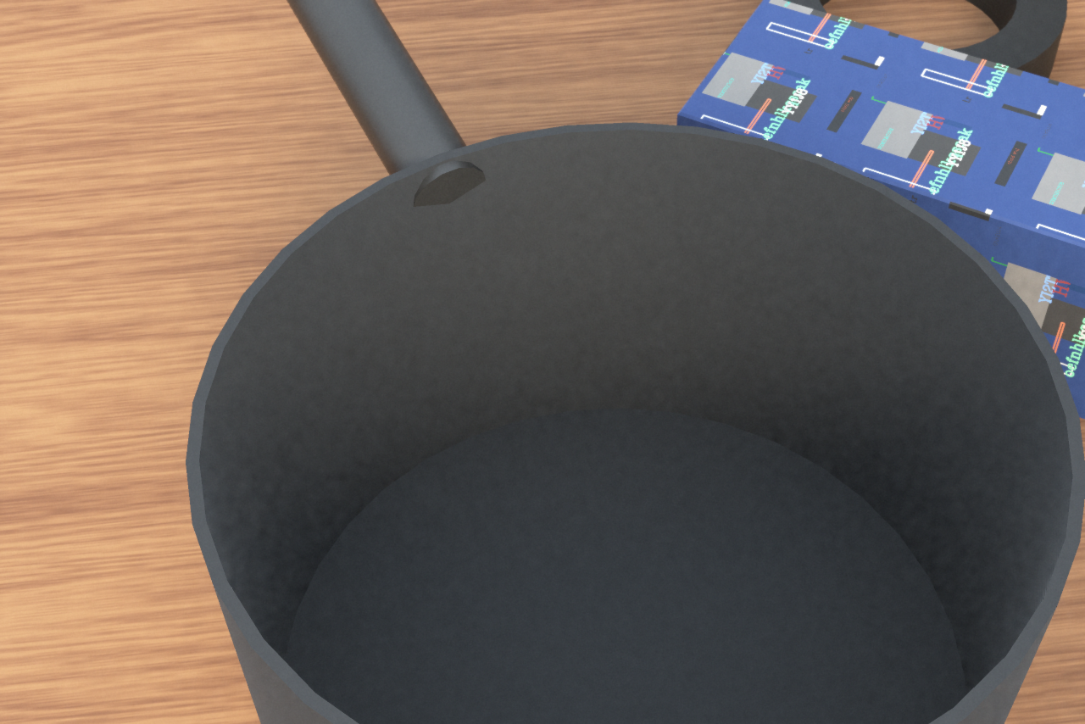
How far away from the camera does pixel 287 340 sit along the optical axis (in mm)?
417

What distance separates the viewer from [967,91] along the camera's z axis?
0.514 metres

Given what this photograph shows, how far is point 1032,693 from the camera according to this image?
1.474ft

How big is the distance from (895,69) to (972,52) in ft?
0.302

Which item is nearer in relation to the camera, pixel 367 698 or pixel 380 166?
pixel 367 698

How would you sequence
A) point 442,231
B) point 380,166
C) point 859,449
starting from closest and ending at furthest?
point 442,231 → point 859,449 → point 380,166

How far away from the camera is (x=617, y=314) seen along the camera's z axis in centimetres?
48.4

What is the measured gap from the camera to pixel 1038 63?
602 millimetres

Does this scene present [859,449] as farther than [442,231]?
Yes

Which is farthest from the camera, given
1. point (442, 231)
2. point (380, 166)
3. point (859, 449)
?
point (380, 166)

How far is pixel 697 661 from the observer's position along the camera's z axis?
17.84 inches

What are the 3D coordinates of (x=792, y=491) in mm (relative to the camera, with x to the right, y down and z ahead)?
(75, 39, 492)

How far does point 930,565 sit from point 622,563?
0.088m

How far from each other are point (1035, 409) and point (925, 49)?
7.15 inches

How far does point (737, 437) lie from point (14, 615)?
0.725 ft

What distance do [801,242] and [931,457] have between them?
0.069 meters

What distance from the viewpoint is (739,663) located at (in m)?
0.452

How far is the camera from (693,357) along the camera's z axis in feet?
1.617

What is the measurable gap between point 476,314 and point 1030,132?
0.590 feet

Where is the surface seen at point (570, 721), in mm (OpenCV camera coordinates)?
(8, 97, 441)

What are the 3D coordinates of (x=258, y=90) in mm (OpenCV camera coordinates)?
(-109, -105, 629)

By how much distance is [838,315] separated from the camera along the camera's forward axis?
1.486 feet
